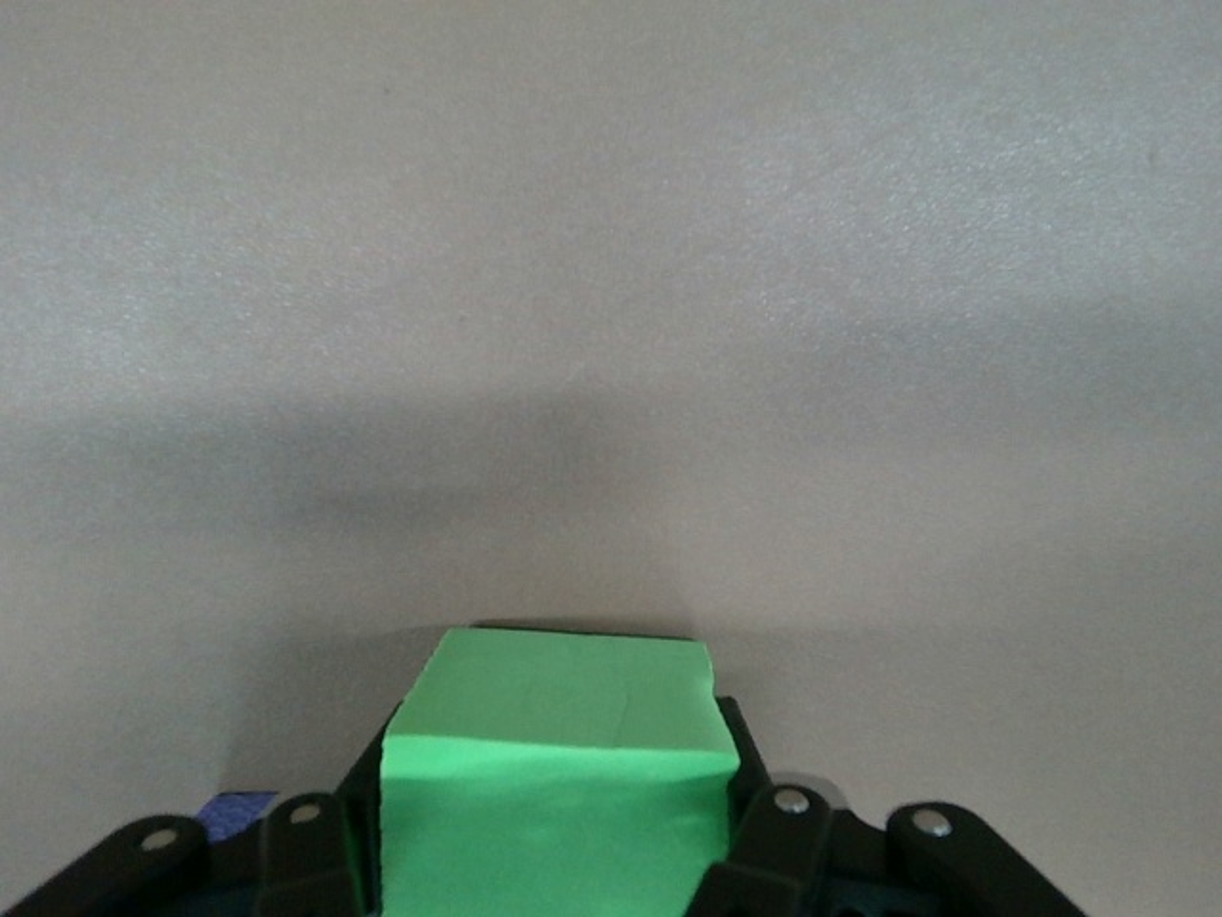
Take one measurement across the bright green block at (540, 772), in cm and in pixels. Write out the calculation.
Physical size ≈ 5.5 cm
Edge pixels: (382, 772), (732, 772)
Apparent size = 732 − 382 = 350 px
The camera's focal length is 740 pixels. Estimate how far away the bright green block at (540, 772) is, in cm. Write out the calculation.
Depth = focal length × physical size ÷ apparent size = 740 × 5.5 ÷ 350 = 11.6 cm
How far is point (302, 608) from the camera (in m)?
0.179
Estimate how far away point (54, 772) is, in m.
0.189
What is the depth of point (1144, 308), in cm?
16.2
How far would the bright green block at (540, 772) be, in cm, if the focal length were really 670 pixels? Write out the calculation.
Depth = focal length × physical size ÷ apparent size = 670 × 5.5 ÷ 350 = 10.5 cm
